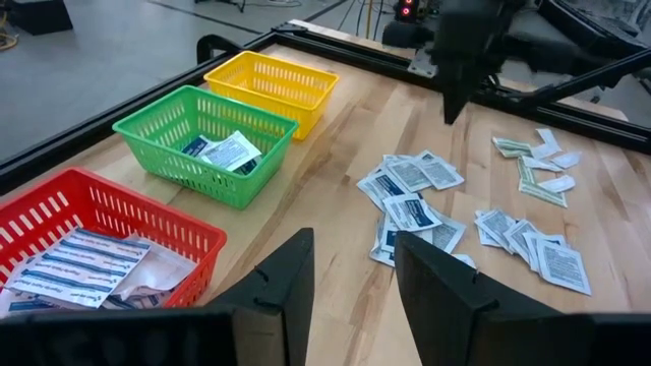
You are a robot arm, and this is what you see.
In the approach direction, what's the distance between the fingertips and the red basket at column 75, row 199?
about 6.0 in
How far does the red basket at column 75, row 199 sit to either side of the jaws?
left by 8.7 in
Tell me the sideways offset of the green basket at column 190, row 113 relative to the end effector.
left by 7.0 in
By how much should the gripper move forward to bring its tips level with the green basket at column 190, row 113?
about 12.1 in
